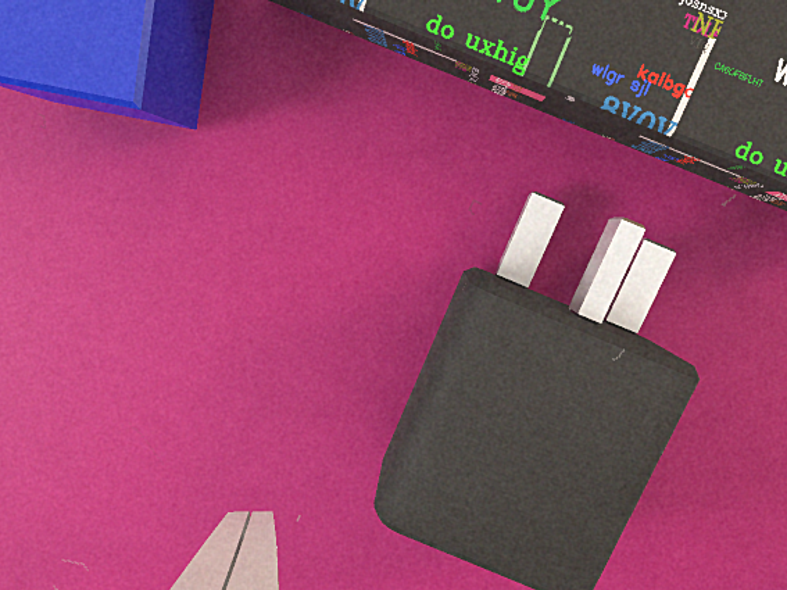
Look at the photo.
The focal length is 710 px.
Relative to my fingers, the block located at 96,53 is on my left.
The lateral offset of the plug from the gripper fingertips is 4.7 centimeters to the right.
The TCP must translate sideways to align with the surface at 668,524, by 8.2 centimeters to the right.
